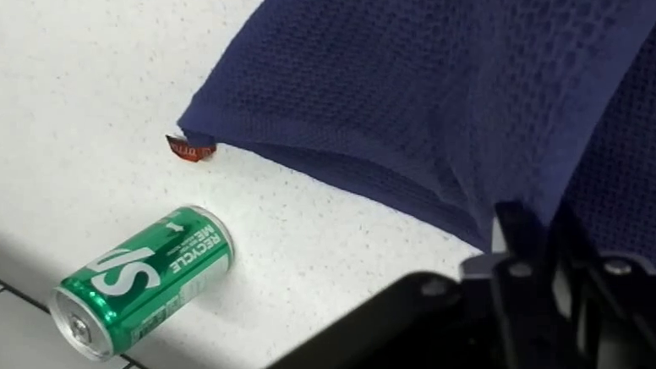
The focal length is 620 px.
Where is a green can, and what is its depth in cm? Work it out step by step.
Position in the image: (120, 295)
Edge pixels: (119, 244), (167, 317)
Size in pixels = sqrt((167 - 119)**2 + (317 - 244)**2) = 87 px
Actual size ~ 5.5 cm
Depth = focal length * actual size / size in pixels = 620 * 5.5 / 87 = 39.2 cm
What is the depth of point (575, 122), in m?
0.16
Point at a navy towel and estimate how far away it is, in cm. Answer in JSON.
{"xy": [601, 44], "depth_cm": 16.0}
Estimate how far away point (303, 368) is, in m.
0.10
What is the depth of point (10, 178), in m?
0.57
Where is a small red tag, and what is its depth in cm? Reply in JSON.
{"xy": [191, 154], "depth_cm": 41.5}
